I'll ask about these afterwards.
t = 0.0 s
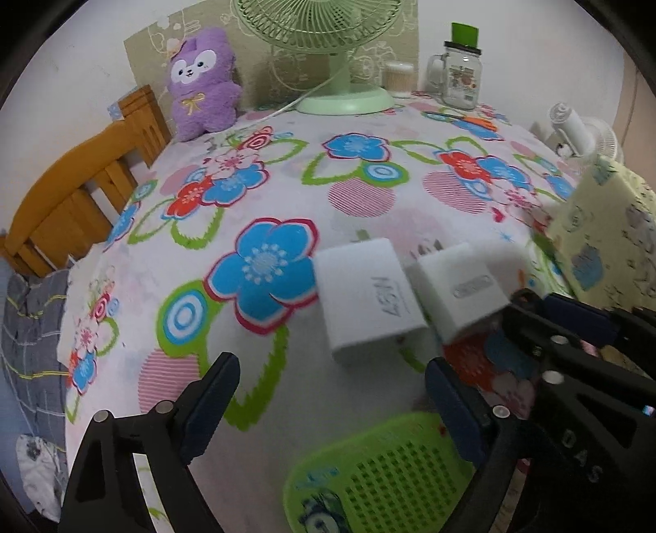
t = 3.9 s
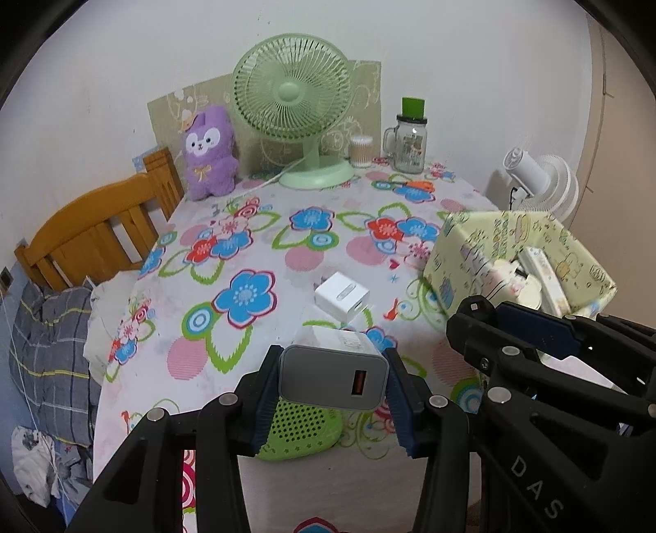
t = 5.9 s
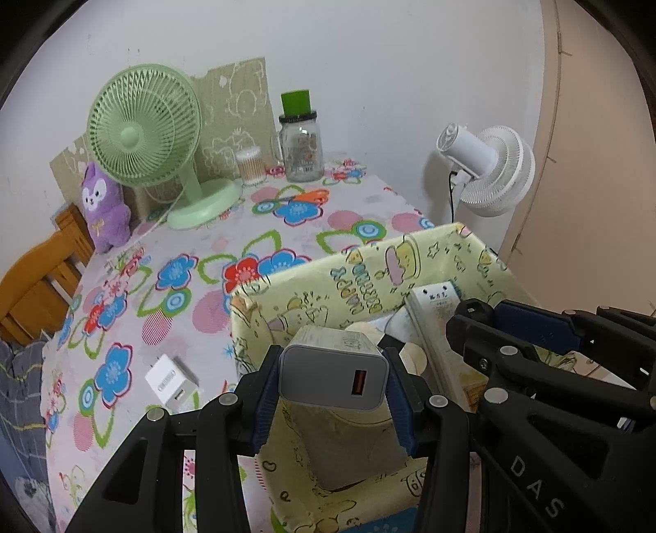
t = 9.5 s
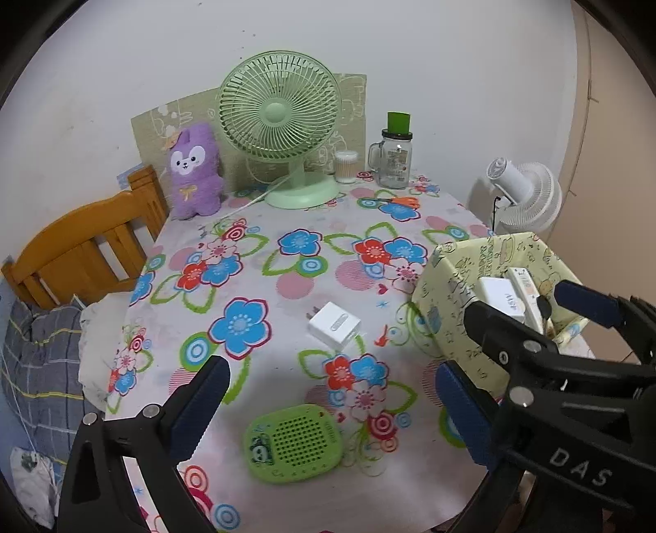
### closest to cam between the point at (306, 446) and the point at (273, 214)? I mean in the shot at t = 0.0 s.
point at (306, 446)

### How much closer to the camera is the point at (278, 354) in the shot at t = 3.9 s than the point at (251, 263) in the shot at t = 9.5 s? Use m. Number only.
0.283

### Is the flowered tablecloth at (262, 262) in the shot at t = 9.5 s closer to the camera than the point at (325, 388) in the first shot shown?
Nope.

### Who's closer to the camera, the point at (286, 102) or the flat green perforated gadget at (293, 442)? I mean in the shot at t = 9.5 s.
flat green perforated gadget at (293, 442)

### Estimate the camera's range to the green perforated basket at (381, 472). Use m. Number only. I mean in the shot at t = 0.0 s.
0.088

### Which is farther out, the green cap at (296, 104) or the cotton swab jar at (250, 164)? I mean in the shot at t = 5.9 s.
cotton swab jar

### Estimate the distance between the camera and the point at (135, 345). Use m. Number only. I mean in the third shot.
0.250

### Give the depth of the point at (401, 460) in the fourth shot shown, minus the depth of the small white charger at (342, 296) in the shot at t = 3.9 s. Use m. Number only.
-0.072

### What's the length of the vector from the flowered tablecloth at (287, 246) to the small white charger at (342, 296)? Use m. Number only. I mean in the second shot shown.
0.145

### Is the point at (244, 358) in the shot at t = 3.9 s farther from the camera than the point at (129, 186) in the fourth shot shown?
Nope.

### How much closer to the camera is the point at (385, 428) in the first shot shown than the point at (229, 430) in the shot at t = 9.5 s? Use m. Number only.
0.113

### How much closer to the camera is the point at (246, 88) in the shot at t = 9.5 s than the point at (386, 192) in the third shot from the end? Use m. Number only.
0.179

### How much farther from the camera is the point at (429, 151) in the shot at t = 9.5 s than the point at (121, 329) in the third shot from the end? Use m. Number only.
0.385

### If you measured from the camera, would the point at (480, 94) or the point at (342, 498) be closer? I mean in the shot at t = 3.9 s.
point at (342, 498)

